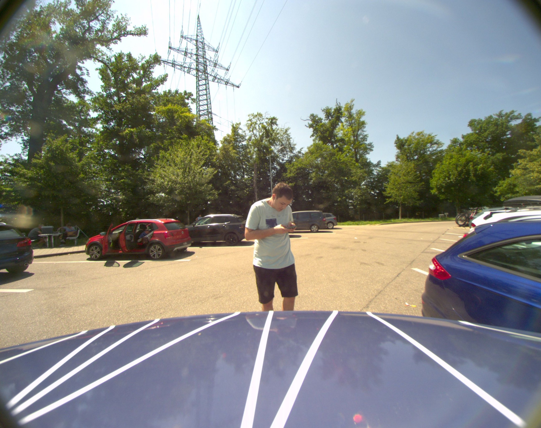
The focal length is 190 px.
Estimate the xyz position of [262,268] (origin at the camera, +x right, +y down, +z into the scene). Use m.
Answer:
(-0.09, 0.53, 1.95)

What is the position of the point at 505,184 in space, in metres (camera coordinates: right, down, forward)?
(36.98, -4.96, 29.98)

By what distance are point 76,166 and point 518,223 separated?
782 inches

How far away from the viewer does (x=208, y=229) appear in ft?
31.4

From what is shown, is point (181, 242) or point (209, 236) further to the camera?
point (209, 236)

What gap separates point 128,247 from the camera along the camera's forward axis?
263 inches

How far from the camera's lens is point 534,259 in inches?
49.0

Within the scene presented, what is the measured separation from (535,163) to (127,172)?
115ft

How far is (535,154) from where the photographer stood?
542 inches

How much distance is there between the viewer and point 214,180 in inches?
937

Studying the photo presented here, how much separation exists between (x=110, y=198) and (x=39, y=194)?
8213 millimetres

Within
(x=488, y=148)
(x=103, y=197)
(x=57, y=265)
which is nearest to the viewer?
(x=57, y=265)

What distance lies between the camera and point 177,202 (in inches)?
643

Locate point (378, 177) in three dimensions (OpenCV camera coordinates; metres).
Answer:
(19.74, -7.16, 35.15)

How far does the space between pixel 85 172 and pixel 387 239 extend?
770 inches

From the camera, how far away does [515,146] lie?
43.5 m

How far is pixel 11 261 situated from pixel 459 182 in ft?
120

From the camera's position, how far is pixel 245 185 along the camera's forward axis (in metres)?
24.7

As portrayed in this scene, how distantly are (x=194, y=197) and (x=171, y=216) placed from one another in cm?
723

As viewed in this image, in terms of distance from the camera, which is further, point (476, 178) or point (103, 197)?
point (476, 178)

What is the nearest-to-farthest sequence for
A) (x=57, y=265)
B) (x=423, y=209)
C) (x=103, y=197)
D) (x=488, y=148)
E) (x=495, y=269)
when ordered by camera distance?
(x=495, y=269) < (x=57, y=265) < (x=103, y=197) < (x=423, y=209) < (x=488, y=148)

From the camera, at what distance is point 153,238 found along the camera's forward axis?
22.5 ft

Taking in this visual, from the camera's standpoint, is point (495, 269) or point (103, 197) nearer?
point (495, 269)
